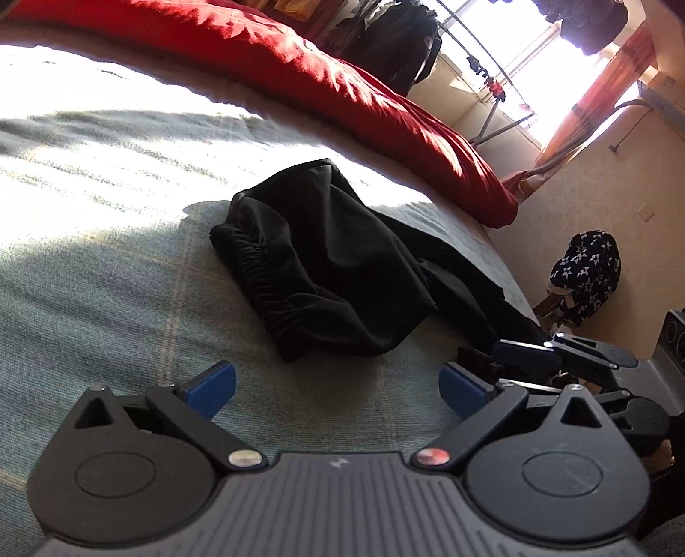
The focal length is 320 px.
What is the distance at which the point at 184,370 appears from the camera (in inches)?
5.53

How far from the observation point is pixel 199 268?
18.1 cm

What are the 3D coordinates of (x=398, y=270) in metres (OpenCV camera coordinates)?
(0.045, -0.014, 0.238)

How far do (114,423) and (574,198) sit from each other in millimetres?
2247

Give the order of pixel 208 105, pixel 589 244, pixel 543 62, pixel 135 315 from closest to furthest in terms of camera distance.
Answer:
pixel 135 315 → pixel 208 105 → pixel 589 244 → pixel 543 62

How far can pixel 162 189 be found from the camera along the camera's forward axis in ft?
0.614

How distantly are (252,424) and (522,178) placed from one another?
2.320m

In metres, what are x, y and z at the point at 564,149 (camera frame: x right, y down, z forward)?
(1.472, -0.912, 1.555)

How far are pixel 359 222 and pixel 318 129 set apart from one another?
0.346 m

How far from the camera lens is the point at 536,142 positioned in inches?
73.83

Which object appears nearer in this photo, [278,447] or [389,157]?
[278,447]

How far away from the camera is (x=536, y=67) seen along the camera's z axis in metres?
1.920

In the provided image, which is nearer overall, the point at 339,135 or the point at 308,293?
the point at 308,293

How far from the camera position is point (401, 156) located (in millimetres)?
686

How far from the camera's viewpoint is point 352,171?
50.3cm

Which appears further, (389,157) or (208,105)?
(389,157)

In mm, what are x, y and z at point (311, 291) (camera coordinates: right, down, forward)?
(-17, 1, 198)

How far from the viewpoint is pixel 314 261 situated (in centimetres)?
22.6

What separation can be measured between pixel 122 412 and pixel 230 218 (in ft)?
0.543

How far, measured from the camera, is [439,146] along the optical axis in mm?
698

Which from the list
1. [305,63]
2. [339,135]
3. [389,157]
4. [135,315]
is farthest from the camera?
[389,157]

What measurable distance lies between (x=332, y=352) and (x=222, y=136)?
9.27 inches

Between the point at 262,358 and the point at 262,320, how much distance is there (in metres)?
0.024
